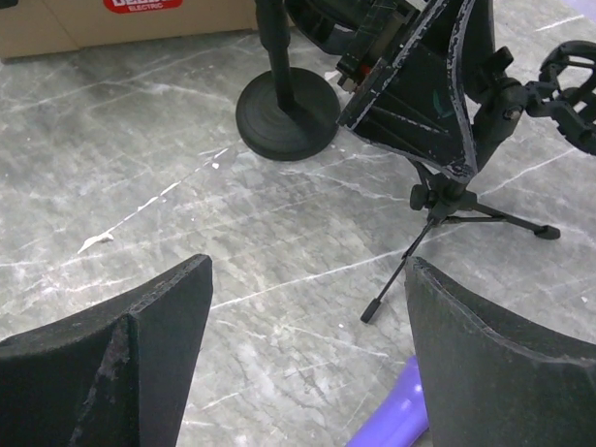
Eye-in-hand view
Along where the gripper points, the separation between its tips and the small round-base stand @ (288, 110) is 27.6cm.
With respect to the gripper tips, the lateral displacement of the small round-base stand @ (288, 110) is 3.1cm to the left.
